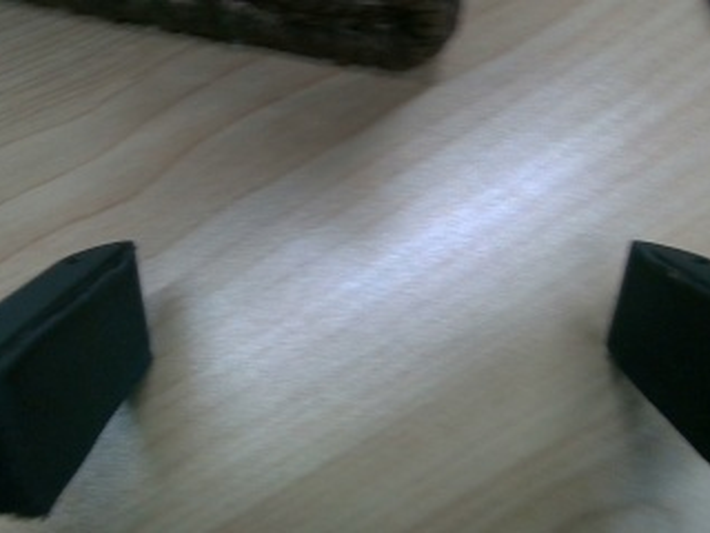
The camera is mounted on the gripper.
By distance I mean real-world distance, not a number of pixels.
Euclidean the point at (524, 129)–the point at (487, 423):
3 inches
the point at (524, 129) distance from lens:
5 inches
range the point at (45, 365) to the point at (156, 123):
3 inches
